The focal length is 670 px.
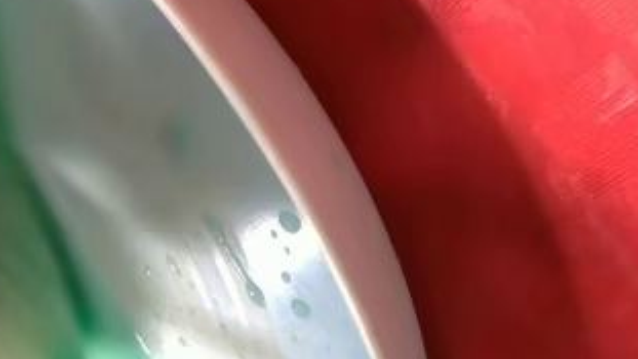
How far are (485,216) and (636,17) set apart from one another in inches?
1.17

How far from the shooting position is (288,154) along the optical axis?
77 mm

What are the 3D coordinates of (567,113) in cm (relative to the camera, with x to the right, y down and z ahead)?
(2.7, -0.7, 6.9)

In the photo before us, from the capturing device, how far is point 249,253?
96mm

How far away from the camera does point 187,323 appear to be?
113mm

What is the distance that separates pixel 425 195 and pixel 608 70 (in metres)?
0.03

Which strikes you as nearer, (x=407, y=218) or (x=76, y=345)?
(x=407, y=218)

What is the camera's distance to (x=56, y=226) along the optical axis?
4.78 inches

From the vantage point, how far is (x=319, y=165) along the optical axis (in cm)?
8.1

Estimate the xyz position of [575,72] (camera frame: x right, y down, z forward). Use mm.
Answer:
(27, -11, 67)

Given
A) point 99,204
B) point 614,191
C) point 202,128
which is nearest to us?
point 614,191

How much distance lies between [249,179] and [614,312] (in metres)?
0.05

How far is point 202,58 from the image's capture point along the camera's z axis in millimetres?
78

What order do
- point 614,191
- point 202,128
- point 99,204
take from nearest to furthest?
point 614,191
point 202,128
point 99,204

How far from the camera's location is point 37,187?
4.66 inches

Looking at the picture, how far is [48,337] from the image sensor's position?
131mm

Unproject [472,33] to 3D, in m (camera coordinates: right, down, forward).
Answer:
(0.017, -0.016, 0.072)

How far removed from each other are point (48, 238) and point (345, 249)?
0.219ft

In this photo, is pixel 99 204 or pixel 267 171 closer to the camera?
pixel 267 171

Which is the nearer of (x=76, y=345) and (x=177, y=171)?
(x=177, y=171)

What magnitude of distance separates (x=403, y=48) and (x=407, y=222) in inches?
0.92

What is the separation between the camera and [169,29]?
86 millimetres
